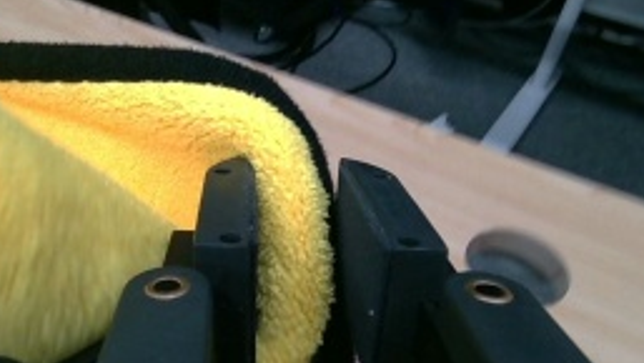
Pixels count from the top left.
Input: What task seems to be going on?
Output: A gripper seems to be handling a cloth at a table.
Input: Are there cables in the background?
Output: Yes, there are dark cables in the background.
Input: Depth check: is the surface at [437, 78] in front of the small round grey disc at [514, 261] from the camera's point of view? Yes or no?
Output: No
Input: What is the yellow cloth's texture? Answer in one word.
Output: Fluffy
